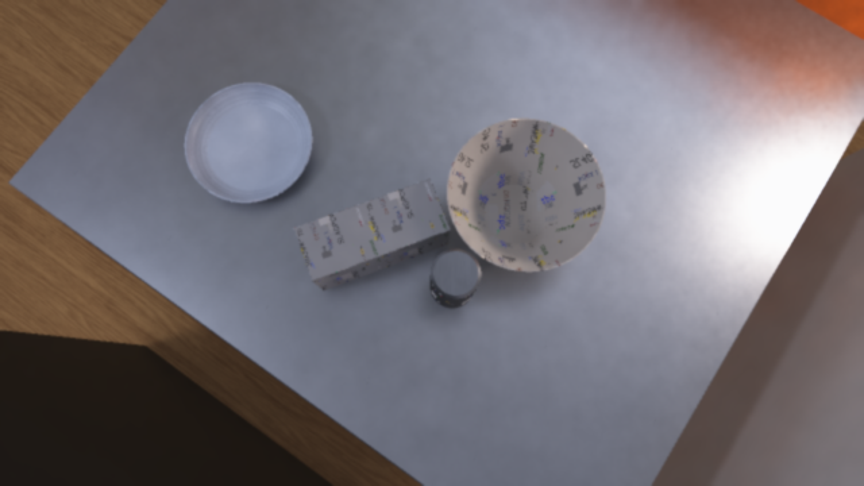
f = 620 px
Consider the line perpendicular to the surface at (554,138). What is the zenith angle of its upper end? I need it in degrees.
64 deg
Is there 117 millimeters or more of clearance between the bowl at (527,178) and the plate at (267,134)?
yes
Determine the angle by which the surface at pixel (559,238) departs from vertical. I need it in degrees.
29 deg
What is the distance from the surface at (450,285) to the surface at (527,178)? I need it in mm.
240 millimeters
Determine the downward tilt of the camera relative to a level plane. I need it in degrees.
78 deg
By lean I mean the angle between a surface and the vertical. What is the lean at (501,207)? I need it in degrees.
90 deg
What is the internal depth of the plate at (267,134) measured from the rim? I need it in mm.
24 millimeters
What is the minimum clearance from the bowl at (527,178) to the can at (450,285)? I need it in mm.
6 millimeters
